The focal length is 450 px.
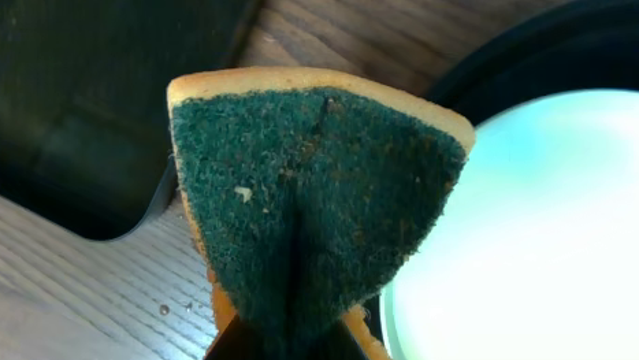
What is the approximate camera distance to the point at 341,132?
0.071 metres

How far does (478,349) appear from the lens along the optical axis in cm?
22.7

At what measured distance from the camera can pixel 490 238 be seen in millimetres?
227

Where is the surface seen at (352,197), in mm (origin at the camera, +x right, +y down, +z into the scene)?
(5, 3, 71)

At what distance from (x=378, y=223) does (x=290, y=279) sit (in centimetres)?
1.7

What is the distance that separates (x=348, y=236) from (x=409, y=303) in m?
0.170

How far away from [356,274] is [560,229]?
189mm

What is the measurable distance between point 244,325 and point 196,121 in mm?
37

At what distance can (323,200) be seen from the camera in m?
0.071

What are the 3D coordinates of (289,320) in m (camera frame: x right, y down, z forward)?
(-0.005, 0.023, 0.073)

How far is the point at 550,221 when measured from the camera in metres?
0.225

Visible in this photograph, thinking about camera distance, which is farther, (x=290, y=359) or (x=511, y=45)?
(x=511, y=45)

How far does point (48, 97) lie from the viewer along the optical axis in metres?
0.245

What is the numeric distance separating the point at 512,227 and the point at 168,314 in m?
0.184

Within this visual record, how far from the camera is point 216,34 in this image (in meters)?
0.248

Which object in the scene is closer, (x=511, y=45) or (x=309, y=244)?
(x=309, y=244)

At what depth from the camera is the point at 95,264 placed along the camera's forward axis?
0.789ft

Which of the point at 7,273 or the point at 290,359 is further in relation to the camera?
the point at 7,273

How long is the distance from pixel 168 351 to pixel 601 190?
234 mm

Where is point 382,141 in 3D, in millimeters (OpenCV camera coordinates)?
(10, -6, 71)

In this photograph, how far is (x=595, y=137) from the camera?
0.218 m
